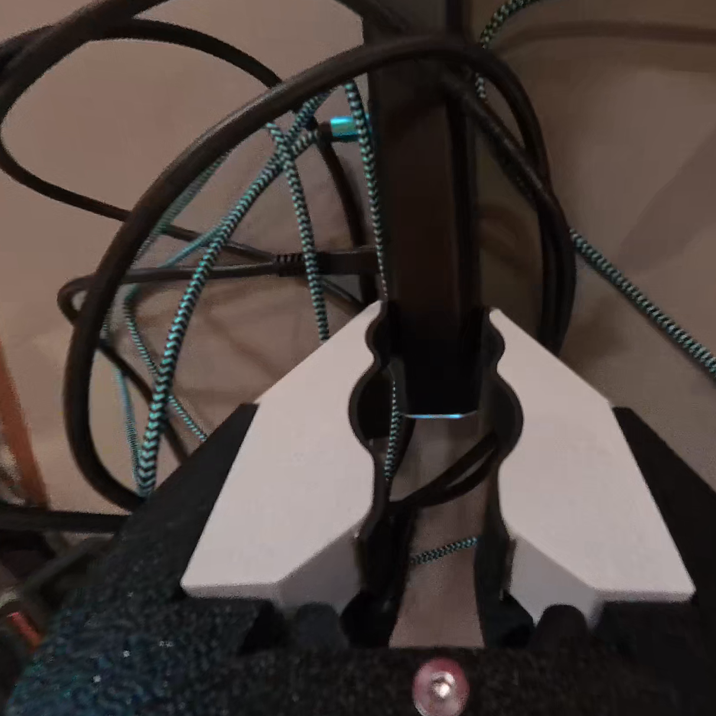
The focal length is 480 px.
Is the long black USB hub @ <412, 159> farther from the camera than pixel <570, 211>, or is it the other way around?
Pixel <570, 211>.
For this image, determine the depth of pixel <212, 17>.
188 mm.
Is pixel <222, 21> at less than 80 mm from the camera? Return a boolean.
False
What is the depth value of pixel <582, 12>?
130 mm.
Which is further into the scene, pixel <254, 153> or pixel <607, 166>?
Pixel <254, 153>.
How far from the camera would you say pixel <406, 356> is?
133 mm.
